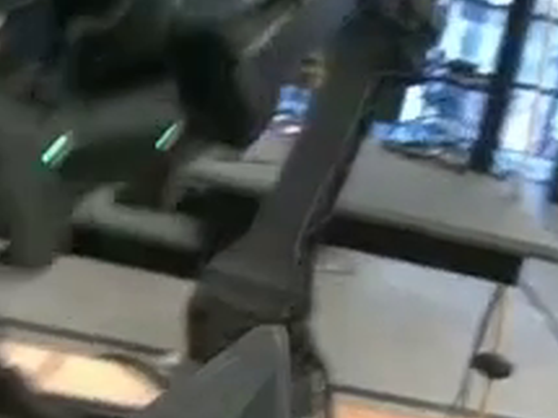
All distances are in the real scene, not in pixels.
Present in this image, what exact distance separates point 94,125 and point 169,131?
41 mm

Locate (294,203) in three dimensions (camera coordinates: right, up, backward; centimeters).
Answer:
(1.3, 0.3, -60.4)

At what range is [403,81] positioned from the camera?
632 millimetres

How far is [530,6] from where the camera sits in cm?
137.9

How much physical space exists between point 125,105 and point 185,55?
0.043 meters

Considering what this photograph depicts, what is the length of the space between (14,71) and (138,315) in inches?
89.11

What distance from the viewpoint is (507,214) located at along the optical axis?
1108mm

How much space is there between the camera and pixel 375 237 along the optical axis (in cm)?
99.1

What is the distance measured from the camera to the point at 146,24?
381 millimetres

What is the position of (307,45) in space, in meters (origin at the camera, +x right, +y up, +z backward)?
(0.019, 0.096, -0.509)

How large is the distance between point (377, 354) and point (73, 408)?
2463mm

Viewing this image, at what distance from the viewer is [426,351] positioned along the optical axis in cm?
312.5

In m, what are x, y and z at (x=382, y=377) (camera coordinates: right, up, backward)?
(0.359, -0.579, -2.822)

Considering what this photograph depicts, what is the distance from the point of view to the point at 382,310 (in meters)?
3.458

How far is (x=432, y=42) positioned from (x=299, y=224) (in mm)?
172

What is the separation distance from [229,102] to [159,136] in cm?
4.6

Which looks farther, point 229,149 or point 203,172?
point 203,172

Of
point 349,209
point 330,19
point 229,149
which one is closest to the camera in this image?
point 229,149

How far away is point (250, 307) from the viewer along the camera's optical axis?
0.579 metres

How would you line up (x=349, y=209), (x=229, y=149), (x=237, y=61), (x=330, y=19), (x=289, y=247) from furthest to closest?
(x=349, y=209)
(x=289, y=247)
(x=330, y=19)
(x=229, y=149)
(x=237, y=61)

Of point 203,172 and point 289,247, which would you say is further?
point 203,172

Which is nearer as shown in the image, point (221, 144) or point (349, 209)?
point (221, 144)

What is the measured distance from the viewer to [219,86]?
427 millimetres
